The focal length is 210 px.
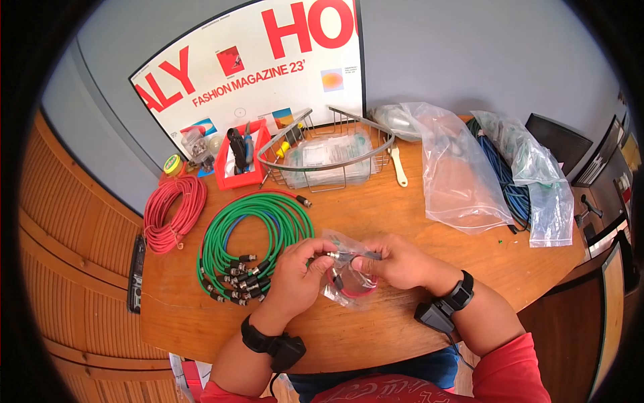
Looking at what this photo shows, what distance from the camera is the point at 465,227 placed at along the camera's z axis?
14.19 inches

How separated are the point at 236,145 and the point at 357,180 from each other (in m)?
0.29

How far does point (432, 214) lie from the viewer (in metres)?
0.34

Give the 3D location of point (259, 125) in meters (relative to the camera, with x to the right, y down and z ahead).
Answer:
(-0.191, -0.243, 0.486)

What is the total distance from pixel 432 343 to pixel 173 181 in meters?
0.74

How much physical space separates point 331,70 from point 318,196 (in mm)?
305

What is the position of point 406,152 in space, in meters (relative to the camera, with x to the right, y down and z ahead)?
(0.185, -0.160, 0.470)

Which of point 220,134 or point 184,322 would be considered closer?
point 184,322

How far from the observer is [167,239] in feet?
1.30

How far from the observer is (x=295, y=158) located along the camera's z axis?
47.3 cm

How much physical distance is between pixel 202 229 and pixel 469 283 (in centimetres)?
57.9

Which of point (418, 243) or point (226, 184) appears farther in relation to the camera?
point (226, 184)

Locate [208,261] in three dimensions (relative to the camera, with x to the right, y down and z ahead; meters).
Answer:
(-0.275, 0.099, 0.398)

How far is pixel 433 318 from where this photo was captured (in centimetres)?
24.5

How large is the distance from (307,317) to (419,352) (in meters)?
0.21

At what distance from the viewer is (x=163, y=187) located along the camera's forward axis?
1.523ft

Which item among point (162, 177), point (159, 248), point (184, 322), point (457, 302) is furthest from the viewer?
point (162, 177)

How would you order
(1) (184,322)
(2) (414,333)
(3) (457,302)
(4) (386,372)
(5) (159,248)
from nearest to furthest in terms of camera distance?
1. (3) (457,302)
2. (2) (414,333)
3. (1) (184,322)
4. (4) (386,372)
5. (5) (159,248)

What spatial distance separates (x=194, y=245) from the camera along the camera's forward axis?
0.44m

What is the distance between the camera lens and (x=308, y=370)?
285 millimetres

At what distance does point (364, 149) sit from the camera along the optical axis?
0.45 m

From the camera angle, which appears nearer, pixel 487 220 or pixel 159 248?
pixel 487 220

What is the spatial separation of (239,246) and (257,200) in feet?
0.37
